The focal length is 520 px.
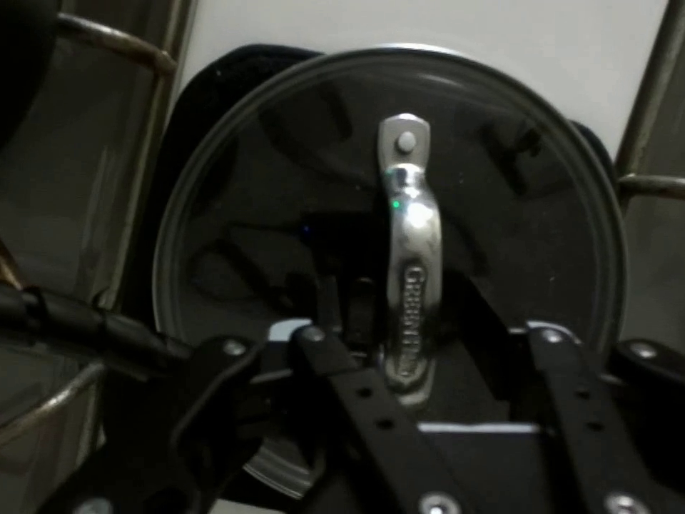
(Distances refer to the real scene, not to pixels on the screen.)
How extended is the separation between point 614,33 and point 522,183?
0.219 feet

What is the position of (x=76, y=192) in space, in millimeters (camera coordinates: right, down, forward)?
(-108, -26, 206)

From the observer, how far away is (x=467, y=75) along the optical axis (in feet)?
0.60

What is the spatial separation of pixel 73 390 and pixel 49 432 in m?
0.05

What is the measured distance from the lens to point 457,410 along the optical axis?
200mm

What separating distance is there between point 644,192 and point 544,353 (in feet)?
0.36

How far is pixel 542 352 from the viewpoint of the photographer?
0.386 ft

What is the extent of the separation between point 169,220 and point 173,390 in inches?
3.85

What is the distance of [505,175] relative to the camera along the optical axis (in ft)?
0.63

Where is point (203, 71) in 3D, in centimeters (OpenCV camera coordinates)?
(-5.0, -6.7, 18.6)

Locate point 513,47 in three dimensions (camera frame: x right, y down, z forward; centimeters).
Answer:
(6.3, -7.7, 19.8)

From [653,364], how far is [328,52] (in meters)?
0.14

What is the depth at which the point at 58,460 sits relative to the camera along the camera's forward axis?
218mm

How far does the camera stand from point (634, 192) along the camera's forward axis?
7.91 inches

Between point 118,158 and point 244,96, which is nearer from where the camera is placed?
point 244,96

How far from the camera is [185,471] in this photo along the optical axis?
3.26 inches

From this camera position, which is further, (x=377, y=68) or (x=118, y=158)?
(x=118, y=158)

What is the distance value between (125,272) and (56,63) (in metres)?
0.09

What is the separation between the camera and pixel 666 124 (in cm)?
21.0

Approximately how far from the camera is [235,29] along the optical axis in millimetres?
190
